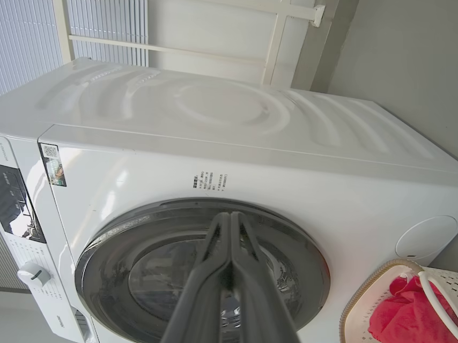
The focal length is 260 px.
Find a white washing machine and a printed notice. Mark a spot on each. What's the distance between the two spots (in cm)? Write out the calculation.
White washing machine: at (116, 150), depth ≈ 34.6 cm
Printed notice: at (209, 180), depth ≈ 37.1 cm
Offset across the image ≈ 12.6 cm
Depth offset = 37.1 - 34.6 = 2.5 cm
Distance = √(offset across the image² + depth offset²) = √(12.6² + 2.5²) = 12.8 cm
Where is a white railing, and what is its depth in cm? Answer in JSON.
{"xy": [283, 8], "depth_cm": 100.3}
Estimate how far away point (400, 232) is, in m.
0.441
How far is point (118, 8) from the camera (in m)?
1.020
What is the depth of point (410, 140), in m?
0.494
